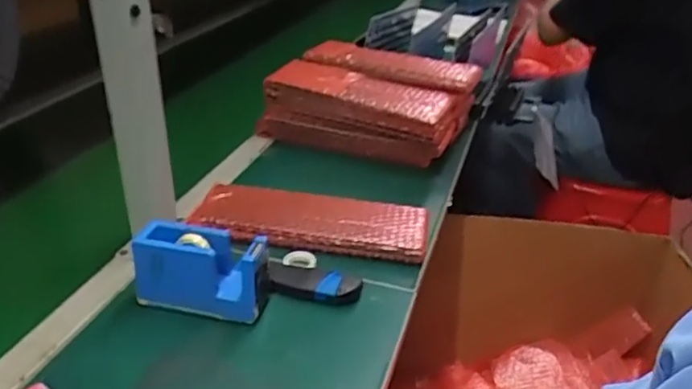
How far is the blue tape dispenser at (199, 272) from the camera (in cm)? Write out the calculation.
Opposite edges: (133, 259), (267, 282)
True size ~ 13.9 cm
Size in the image = sqrt((267 - 133)**2 + (282 - 259)**2) = 136 px
Focal length ~ 610 px
Depth = focal length * true size / size in the image = 610 * 13.9 / 136 = 62.3 cm
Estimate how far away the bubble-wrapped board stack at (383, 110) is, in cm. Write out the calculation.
Opposite edges: (263, 81), (468, 118)
True size ~ 34.5 cm
Size in the image = sqrt((468 - 263)**2 + (118 - 81)**2) = 208 px
Depth = focal length * true size / size in the image = 610 * 34.5 / 208 = 101.2 cm
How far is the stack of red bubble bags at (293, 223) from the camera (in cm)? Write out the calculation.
Opposite edges: (197, 207), (427, 236)
True size ~ 28.7 cm
Size in the image = sqrt((427 - 197)**2 + (236 - 207)**2) = 232 px
Depth = focal length * true size / size in the image = 610 * 28.7 / 232 = 75.5 cm
